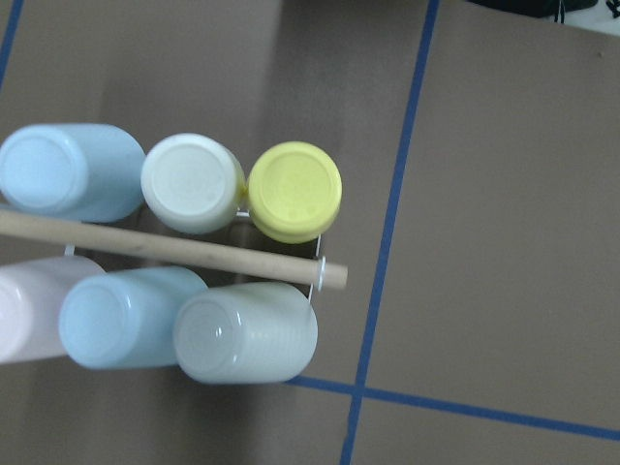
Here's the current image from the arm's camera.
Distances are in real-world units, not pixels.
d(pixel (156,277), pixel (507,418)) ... 352 mm
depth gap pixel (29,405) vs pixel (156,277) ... 110 mm
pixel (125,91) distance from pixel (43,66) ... 83 mm
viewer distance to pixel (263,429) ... 420 mm
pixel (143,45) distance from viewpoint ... 438 mm
